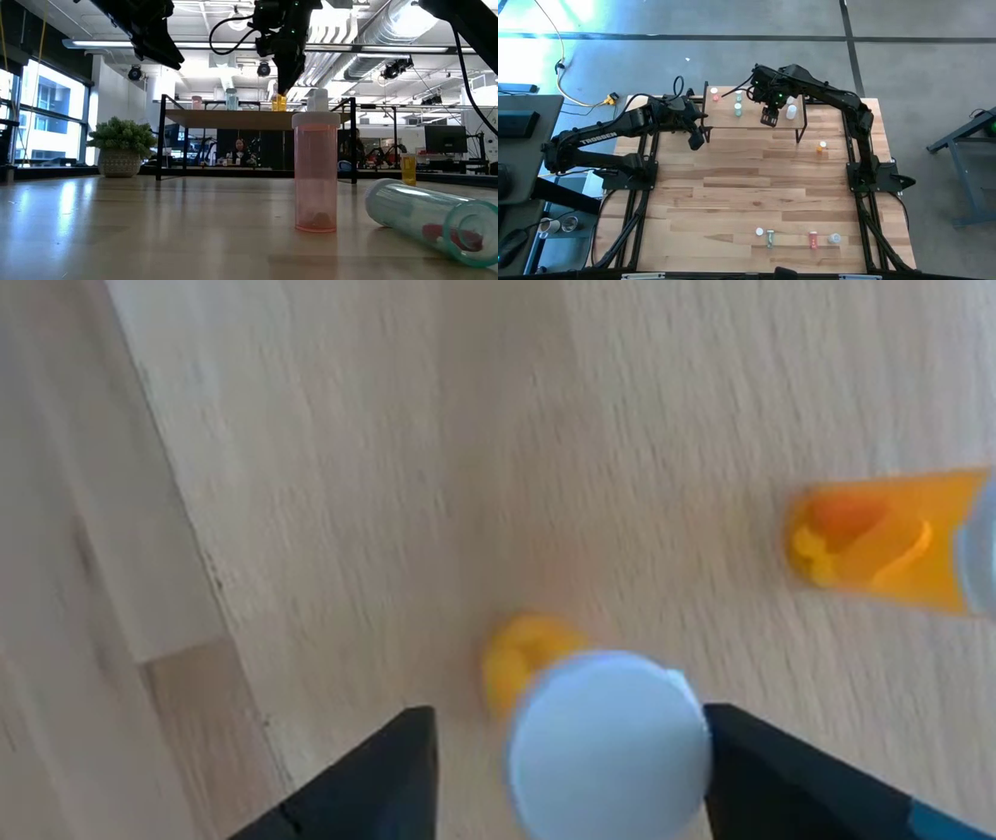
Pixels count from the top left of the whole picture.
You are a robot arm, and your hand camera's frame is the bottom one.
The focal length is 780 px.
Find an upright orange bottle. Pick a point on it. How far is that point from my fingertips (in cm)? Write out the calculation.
Where the fingertips would meet: pixel (581, 735), depth ≈ 10.9 cm
Upright orange bottle: pixel (588, 742), depth ≈ 9.1 cm
Forward = object depth − fingertip depth = 9.1 − 10.9 = -1.8 cm
Right of the fingertips ≈ -0.1 cm
Down from the fingertips ≈ -0.2 cm
Total distance = √(forward² + right² + down²) = √((-1.8)² + (-0.1)² + (-0.2)²) = 1.8 cm
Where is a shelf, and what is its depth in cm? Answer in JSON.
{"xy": [349, 386], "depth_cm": 14.7}
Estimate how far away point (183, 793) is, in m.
0.30
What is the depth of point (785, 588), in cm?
16.4
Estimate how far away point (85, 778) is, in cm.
29.1
